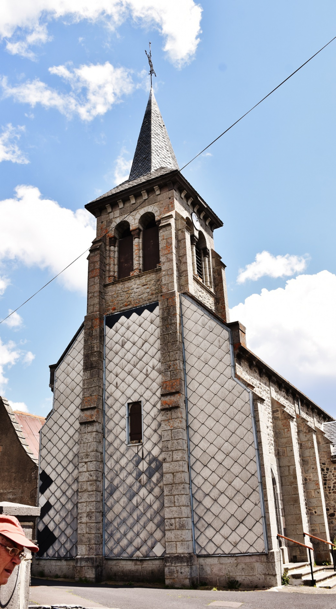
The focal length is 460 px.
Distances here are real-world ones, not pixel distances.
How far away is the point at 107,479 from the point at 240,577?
15.2 ft

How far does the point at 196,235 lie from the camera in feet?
57.0

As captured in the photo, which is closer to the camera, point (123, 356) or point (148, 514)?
point (148, 514)

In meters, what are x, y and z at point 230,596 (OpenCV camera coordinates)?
(1.30, 6.09, 9.66)

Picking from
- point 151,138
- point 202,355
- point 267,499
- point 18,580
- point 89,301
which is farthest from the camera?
point 151,138

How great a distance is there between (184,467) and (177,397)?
1872mm

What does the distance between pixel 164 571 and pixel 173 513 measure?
1.41m

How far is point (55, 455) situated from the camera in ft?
49.7

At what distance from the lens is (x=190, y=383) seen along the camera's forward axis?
13.6m

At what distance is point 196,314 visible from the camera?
14.2 metres

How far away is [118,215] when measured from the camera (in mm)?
17422

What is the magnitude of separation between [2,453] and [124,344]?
241 inches

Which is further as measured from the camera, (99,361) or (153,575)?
(99,361)

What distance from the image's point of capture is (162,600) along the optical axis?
909 cm

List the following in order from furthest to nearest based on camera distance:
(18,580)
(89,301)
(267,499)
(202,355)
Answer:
(89,301) → (202,355) → (267,499) → (18,580)

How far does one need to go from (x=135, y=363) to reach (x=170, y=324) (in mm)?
1746

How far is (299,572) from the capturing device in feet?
37.9

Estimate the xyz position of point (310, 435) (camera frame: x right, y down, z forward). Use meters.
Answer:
(5.16, 4.76, 16.77)

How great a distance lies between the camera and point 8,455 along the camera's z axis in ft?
53.7

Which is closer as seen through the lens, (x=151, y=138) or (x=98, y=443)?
(x=98, y=443)

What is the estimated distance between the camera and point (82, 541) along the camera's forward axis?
1308cm

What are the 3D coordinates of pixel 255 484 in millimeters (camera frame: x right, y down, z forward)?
(2174, 4480, 11547)

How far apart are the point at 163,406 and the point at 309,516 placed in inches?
275
